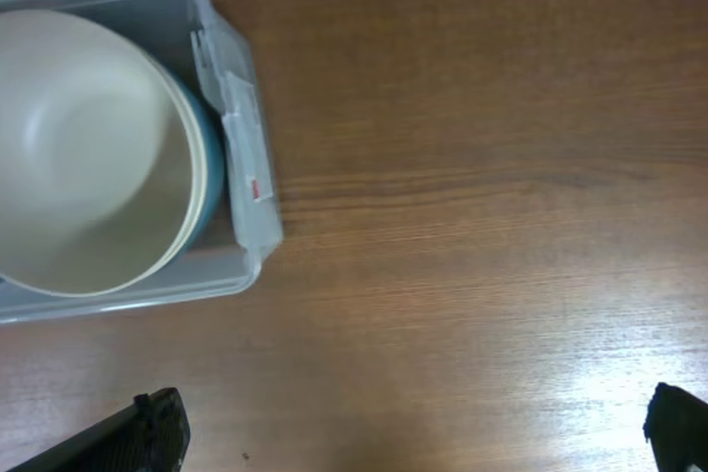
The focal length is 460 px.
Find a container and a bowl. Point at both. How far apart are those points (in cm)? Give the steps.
Container: pixel (172, 23), depth ≈ 31.9 cm
Bowl: pixel (93, 158), depth ≈ 34.3 cm
Gap across the image ≈ 11.6 cm
Depth gap = 34.3 - 31.9 = 2.4 cm
Distance = sqrt(gap across the image^2 + depth gap^2) = sqrt(11.6^2 + 2.4^2) = 11.8 cm
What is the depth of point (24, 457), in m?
0.426
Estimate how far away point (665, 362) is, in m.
0.393
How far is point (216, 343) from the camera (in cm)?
39.8
